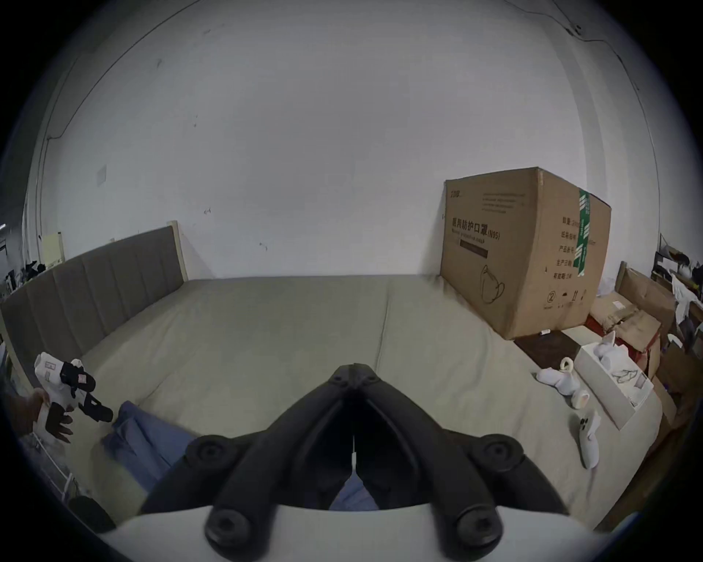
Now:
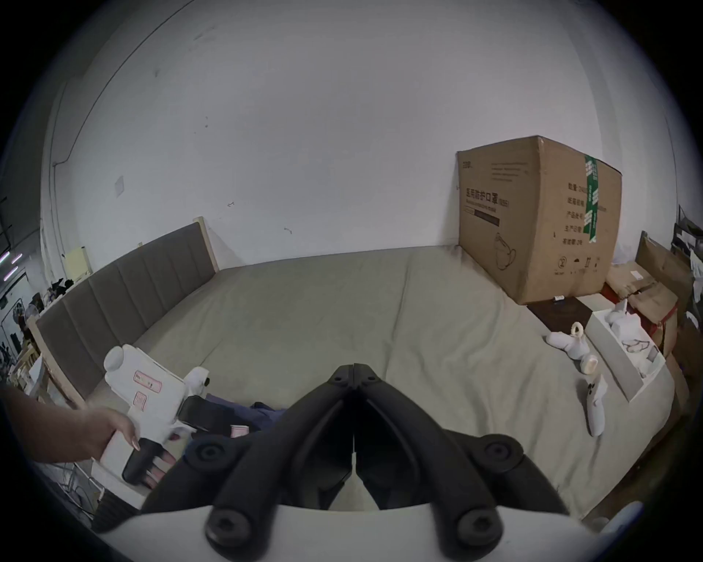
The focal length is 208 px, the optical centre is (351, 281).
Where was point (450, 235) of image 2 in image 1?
[431, 265]
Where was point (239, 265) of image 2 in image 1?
[209, 277]
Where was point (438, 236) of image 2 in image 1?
[420, 265]
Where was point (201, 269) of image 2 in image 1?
[169, 277]
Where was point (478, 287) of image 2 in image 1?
[462, 320]
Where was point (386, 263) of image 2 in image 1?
[365, 290]
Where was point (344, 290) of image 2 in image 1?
[319, 317]
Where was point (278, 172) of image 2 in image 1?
[260, 183]
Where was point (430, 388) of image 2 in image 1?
hidden
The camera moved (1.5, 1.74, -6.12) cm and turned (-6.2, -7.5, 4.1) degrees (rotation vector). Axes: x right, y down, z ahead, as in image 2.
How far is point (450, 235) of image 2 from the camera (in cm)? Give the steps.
Same point in image 1: (431, 265)
Lens distortion: too large to triangulate
Estimated depth ≈ 103.0 cm
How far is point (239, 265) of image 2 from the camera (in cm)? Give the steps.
Same point in image 1: (209, 277)
Lens distortion: too large to triangulate
Estimated depth ≈ 122.7 cm
